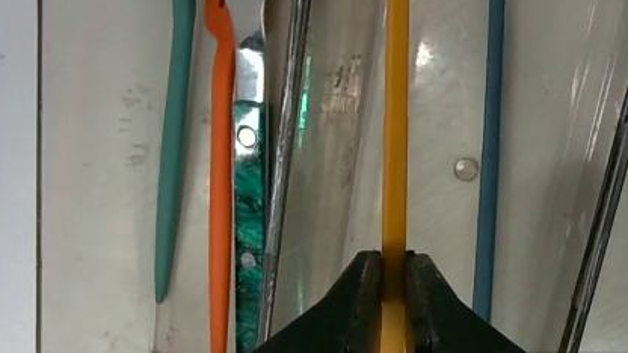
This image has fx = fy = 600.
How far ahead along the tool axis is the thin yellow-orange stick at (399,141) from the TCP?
0.019 metres or so.

